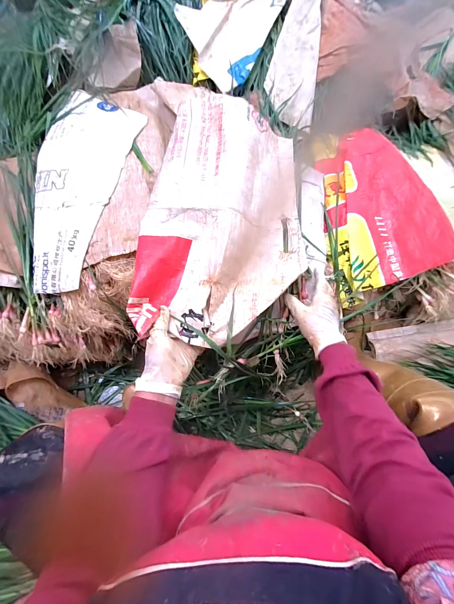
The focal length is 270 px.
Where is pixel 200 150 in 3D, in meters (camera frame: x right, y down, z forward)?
(-0.049, -0.278, 0.504)

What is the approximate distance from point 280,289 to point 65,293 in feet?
1.377

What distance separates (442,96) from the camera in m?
0.810

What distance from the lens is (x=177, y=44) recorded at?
69.2cm

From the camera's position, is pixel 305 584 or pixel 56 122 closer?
pixel 305 584

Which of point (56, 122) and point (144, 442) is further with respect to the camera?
point (56, 122)

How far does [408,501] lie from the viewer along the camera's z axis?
0.906 ft

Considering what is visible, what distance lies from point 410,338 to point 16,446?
0.832 metres

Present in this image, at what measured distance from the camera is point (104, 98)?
28.03 inches

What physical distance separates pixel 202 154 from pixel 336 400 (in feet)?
1.547

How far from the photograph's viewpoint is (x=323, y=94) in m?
0.733

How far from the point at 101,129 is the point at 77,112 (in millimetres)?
93

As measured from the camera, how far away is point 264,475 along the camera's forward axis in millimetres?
425

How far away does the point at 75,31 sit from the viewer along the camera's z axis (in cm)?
78.6

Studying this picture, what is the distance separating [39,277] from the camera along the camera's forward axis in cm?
56.1

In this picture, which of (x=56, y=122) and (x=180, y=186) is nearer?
(x=180, y=186)

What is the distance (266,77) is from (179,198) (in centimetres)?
48.1

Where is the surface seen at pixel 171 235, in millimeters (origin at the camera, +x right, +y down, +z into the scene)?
(-95, -114, 469)

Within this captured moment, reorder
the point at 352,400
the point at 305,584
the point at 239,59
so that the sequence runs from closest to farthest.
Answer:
the point at 305,584 → the point at 352,400 → the point at 239,59

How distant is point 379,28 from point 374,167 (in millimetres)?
407

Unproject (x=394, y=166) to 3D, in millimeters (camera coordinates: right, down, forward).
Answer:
(391, -316, 642)

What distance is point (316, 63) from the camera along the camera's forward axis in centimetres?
71.2

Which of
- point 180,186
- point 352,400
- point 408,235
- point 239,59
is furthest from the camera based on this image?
point 239,59
